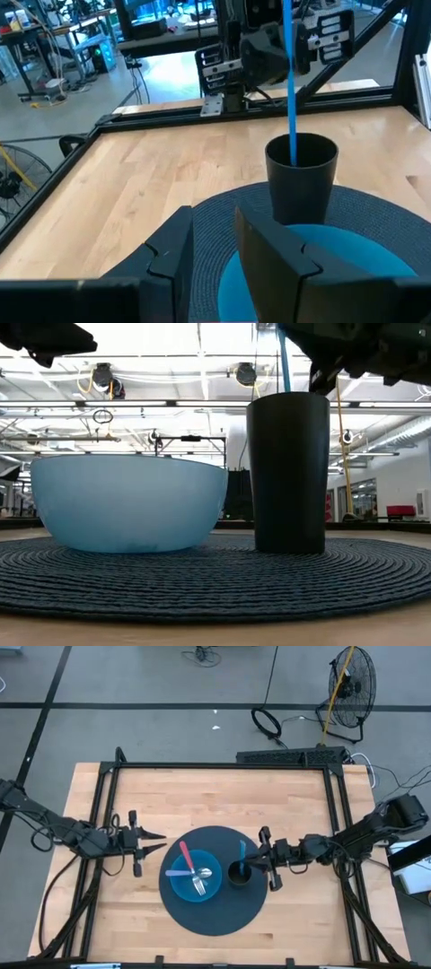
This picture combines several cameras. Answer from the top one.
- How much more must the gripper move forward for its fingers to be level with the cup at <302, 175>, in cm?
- Around 17.7 cm.
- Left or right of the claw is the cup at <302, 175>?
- Right.
